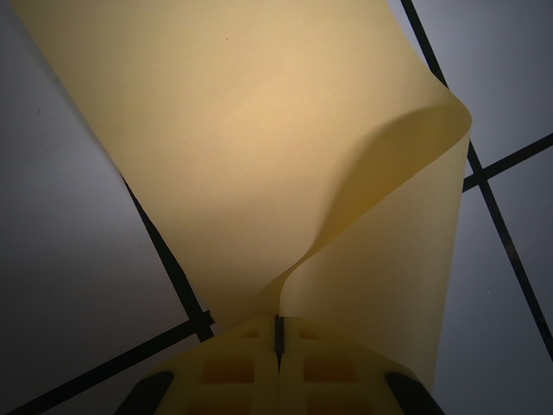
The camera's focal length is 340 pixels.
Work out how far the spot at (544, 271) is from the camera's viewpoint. about 0.117 m
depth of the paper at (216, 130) about 0.095 m
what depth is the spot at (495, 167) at about 0.114 m
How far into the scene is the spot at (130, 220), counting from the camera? about 0.090 m
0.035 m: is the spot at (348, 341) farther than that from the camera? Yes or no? yes
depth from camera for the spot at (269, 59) about 0.099 m
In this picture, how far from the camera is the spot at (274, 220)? about 0.097 m
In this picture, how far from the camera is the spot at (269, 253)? about 0.096 m
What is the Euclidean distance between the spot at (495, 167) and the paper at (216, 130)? about 0.093 m
